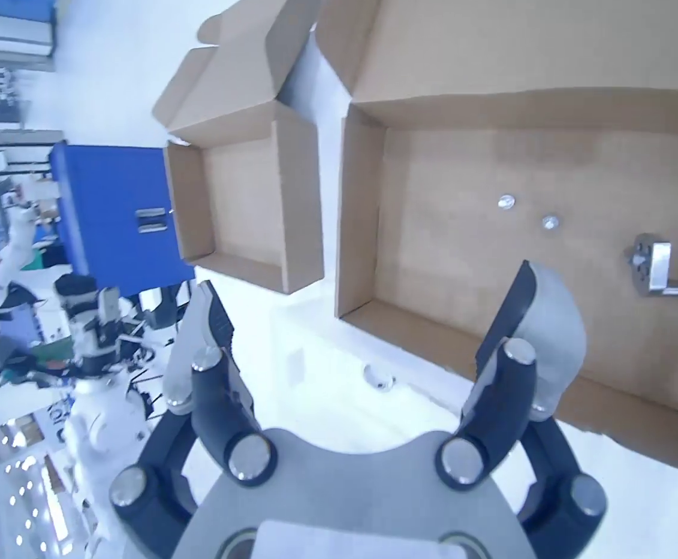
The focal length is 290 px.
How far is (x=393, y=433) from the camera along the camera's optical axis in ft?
1.339

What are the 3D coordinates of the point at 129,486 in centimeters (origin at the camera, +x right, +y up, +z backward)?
(-4.9, -4.9, -6.7)

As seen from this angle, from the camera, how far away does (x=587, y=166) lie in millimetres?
200

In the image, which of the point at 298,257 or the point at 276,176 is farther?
the point at 298,257

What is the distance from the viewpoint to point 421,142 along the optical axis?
0.894 ft

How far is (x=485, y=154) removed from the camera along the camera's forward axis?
0.790 ft

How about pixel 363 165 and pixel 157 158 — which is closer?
pixel 363 165

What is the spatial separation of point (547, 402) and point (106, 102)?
4000 millimetres

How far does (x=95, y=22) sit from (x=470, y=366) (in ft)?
14.481

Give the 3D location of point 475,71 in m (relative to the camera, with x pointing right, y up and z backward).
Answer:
(0.094, 0.142, -0.181)

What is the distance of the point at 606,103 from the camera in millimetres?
153

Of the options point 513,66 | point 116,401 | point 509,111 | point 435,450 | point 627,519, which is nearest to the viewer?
point 435,450

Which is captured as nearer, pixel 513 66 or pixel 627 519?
pixel 513 66

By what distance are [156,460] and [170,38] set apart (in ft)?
8.592

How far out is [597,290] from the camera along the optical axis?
8.53 inches

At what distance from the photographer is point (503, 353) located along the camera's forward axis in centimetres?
7.7

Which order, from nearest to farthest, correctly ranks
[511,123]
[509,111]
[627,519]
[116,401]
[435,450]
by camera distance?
1. [435,450]
2. [509,111]
3. [511,123]
4. [627,519]
5. [116,401]

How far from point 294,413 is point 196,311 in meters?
0.386

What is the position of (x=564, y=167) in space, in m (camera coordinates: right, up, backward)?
(0.178, 0.088, -0.209)

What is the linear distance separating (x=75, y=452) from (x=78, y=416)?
51mm

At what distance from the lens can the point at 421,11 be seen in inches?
7.96

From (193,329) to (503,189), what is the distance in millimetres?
258

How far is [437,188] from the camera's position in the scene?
0.274m
